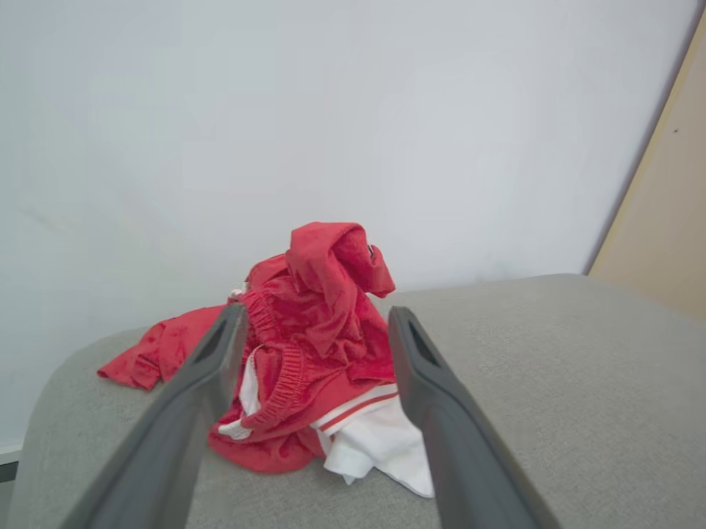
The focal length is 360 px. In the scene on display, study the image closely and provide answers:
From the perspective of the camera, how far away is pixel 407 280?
0.76m

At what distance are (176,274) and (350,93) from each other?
14.70 inches

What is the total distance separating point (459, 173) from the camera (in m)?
0.71

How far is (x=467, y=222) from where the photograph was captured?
0.78 metres

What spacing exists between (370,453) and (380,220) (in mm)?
498

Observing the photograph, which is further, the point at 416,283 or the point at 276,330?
the point at 416,283

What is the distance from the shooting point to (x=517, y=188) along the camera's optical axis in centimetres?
81.5

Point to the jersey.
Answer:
(324, 324)

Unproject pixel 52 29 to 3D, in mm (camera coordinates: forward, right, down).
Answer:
(353, -315, -250)

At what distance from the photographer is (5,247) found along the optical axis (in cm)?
39.3

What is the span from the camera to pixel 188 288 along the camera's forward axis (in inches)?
20.89

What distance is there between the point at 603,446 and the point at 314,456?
0.23 m

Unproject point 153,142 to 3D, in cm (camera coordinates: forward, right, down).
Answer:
(44.0, -25.2, -15.4)

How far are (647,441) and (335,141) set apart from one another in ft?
1.67

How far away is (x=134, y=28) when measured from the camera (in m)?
0.39

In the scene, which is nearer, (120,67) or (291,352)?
(291,352)

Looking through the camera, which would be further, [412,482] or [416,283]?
[416,283]

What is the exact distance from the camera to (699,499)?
24.3cm
